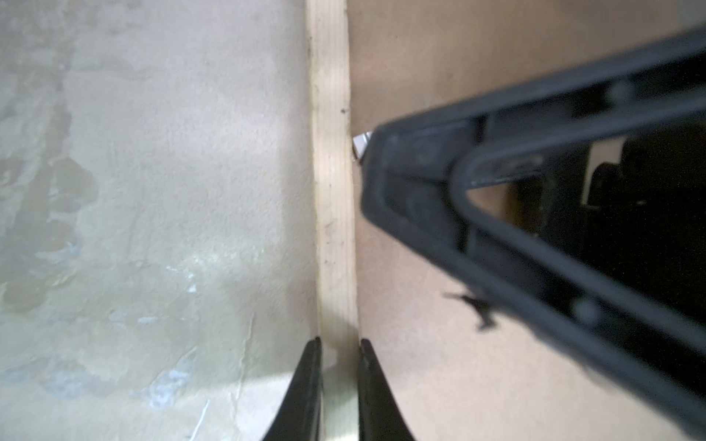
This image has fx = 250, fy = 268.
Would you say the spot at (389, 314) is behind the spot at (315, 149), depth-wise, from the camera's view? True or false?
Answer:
True
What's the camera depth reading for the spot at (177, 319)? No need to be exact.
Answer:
4 inches
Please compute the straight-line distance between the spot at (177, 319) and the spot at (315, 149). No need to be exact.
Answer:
3 inches
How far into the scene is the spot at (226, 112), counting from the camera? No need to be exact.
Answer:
4 inches
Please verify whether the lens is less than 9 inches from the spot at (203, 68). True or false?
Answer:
True
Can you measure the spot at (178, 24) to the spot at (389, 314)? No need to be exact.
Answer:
6 inches
